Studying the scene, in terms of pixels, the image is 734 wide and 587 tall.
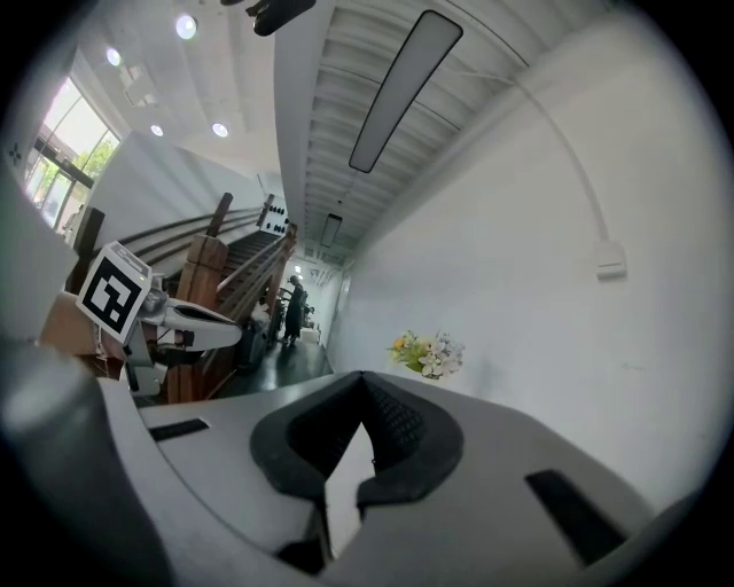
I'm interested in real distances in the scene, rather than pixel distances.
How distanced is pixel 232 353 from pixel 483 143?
2.903 m

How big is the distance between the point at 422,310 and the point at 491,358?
530mm

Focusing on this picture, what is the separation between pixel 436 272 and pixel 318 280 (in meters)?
3.830

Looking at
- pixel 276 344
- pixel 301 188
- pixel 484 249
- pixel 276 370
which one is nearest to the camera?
pixel 484 249

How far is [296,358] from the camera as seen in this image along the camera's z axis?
123.67 inches

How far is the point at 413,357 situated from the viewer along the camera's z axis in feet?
1.513

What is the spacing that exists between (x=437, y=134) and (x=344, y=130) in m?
0.816

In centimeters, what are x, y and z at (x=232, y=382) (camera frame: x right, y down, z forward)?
(-152.6, 110.6, 157.8)

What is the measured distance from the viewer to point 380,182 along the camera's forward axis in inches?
73.73

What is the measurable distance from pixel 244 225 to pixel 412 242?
158.86 inches

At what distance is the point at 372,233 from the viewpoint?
2.733 m

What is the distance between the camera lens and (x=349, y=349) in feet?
7.591

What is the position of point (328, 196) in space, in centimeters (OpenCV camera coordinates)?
(-51.1, -131.5, 232.5)

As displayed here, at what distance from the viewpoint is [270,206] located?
4584 millimetres

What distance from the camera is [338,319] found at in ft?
11.487

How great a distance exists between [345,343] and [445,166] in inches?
97.43

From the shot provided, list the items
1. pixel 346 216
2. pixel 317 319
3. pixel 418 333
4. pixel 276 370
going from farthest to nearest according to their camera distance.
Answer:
pixel 317 319 → pixel 346 216 → pixel 276 370 → pixel 418 333

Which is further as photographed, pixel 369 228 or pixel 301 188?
pixel 369 228

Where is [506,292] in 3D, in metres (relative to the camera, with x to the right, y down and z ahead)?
(0.544, 0.022, 0.553)

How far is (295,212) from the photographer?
2618mm

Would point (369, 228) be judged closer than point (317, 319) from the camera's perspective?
Yes

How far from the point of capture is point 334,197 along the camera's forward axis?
91.69 inches

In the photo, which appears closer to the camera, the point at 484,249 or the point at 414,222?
the point at 484,249
